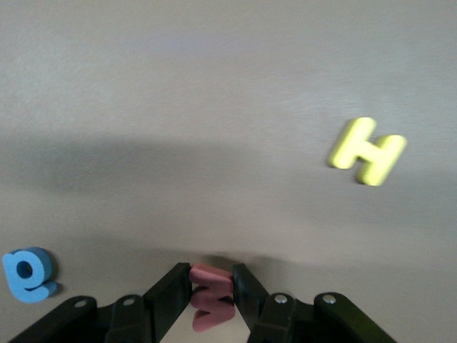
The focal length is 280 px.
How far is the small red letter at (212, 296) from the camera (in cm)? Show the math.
Actual size ≈ 3.2 cm
Endpoints: (210, 265), (214, 326)
Size in pixels = sqrt((214 - 210)^2 + (326 - 265)^2) = 61 px
Depth = focal length * actual size / size in pixels = 280 * 3.2 / 61 = 14.7 cm
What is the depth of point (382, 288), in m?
0.17
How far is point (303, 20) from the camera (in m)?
0.15
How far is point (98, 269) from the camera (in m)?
0.17
